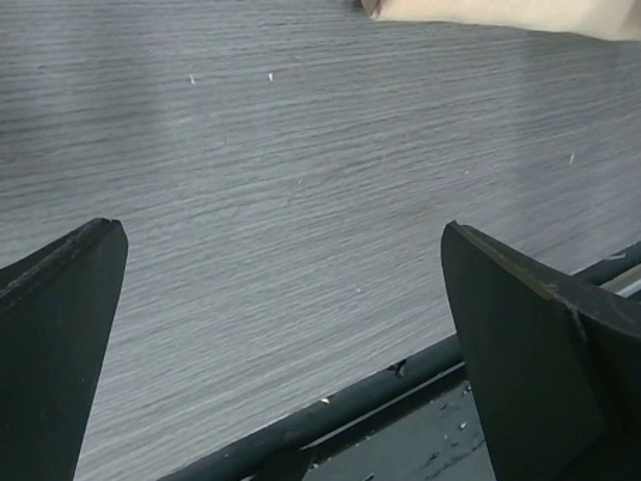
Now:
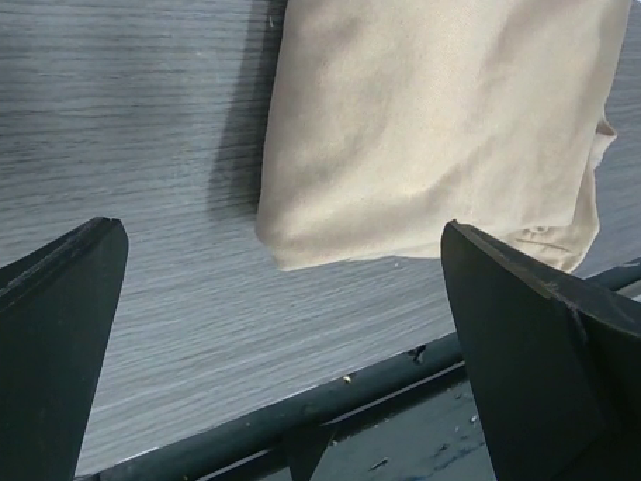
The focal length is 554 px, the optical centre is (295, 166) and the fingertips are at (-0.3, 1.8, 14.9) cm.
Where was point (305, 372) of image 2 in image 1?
[275, 403]
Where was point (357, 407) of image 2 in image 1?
[339, 426]
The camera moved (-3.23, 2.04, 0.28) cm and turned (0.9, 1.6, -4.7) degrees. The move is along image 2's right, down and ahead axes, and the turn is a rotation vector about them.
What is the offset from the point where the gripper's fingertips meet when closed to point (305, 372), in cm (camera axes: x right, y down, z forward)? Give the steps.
Match in image 1: (275, 403)
Lens distortion: small
Corrected for the turn = (275, 403) rotated by (-0.9, -1.6, 4.7) degrees = (239, 411)
Shift in x = 239 − 305 = -66 px
Pixels from centre = 239 − 295 = -56 px
Depth = (focal length × move right − pixels from centre × move ahead) / shift = (554 × (-3.23) − (-56) × 0.28) / (-66) = (-1789.42 − (-15.68)) / (-66) = -1773.74 / (-66) = 26.9 cm
Right of the camera = (x − centre x) × depth / focal length = (305 − 295) × 26.9 / 554 = 0.5 cm
Down from the camera = (y − centre y) × depth / focal length = (372 − 166) × 26.9 / 554 = 10.0 cm
From the fingertips = (right, down, depth) − fingertips = (0.5, 10.0, 26.9) − (-0.3, 1.8, 14.9) = (0.8, 8.2, 12.0) cm
Would closing now pinch that exact spot? no
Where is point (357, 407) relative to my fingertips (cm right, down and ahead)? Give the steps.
Match in image 1: (339, 426)
Lens distortion: small
Corrected for the turn = (339, 426) rotated by (-0.9, -1.6, 4.7) degrees = (302, 438)
Shift in x = 302 − 357 = -55 px
Pixels from centre = 302 − 295 = 7 px
Depth = (focal length × move right − pixels from centre × move ahead) / shift = (554 × (-3.23) − 7 × 0.28) / (-55) = (-1789.42 − 1.96) / (-55) = -1791.38 / (-55) = 32.6 cm
Right of the camera = (x − centre x) × depth / focal length = (357 − 295) × 32.6 / 554 = 3.6 cm
Down from the camera = (y − centre y) × depth / focal length = (407 − 166) × 32.6 / 554 = 14.2 cm
From the fingertips = (right, down, depth) − fingertips = (3.6, 14.2, 32.6) − (-0.3, 1.8, 14.9) = (3.9, 12.4, 17.7) cm
Would closing now pinch that exact spot? no
